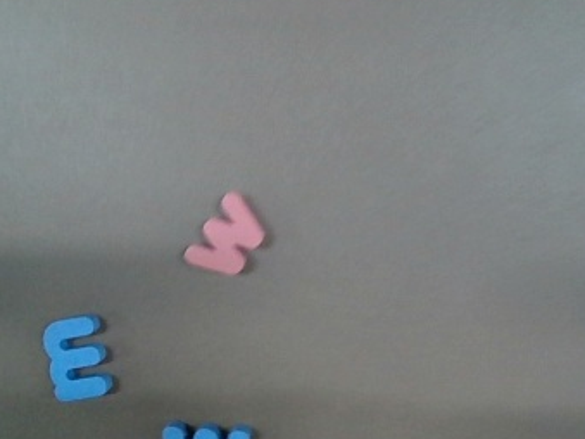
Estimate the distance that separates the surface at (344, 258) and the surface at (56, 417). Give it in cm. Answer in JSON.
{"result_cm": 15.2}
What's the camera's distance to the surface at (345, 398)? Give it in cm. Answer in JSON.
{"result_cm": 29.6}
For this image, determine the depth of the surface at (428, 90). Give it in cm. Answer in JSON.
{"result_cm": 28.7}
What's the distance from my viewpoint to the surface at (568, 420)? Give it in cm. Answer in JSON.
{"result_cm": 28.7}
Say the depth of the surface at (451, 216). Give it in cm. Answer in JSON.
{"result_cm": 28.9}
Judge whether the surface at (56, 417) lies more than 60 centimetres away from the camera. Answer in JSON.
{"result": false}
